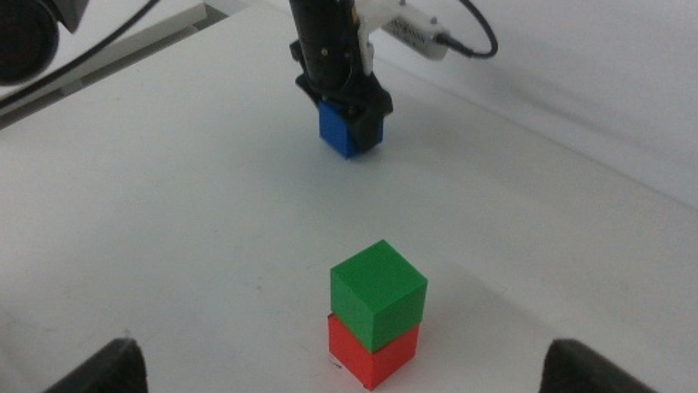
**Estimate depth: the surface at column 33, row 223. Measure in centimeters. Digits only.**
61

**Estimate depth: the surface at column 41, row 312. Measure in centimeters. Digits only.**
53

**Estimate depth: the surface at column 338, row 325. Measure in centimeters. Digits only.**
49

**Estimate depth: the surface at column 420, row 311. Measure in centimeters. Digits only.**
47

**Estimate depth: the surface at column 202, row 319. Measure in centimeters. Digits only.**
54

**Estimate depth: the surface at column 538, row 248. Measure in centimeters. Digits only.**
62

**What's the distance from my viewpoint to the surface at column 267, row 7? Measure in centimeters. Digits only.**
94

